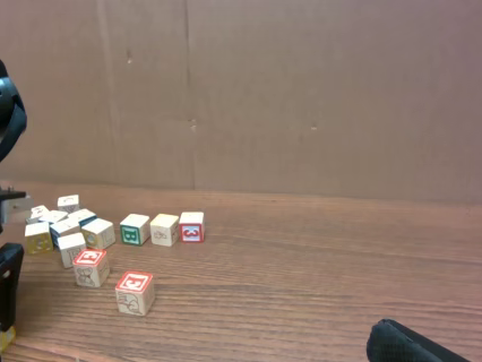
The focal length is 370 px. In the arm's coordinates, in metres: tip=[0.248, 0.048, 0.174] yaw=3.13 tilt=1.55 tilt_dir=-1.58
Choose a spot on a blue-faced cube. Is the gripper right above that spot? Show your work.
Blue-faced cube: at (135, 224)
Going straight down, the gripper lands: below the picture
Offset right in the picture ≈ -0.086 m
Offset up in the picture ≈ 0.350 m
Picture right, in the arm's axes = (cos(yaw), sin(yaw)) = (cos(3.13), sin(3.13)) = (-1.000, 0.012)
Picture up, in the arm's axes = (-sin(yaw), cos(yaw)) = (-0.012, -1.000)
Move = offset right × picture right + offset up × picture up = -0.086 × (-1.000, 0.012) + 0.350 × (-0.012, -1.000) = (0.082, -0.351) m
Goal = tip + move = (0.248, 0.048) + (0.082, -0.351) = (0.330, -0.303) m
Distance to move = √(0.082² + (-0.351)²) = 0.360 m
Lined up (within 0.02 m)? 0.360 ≥ 0.02, so no
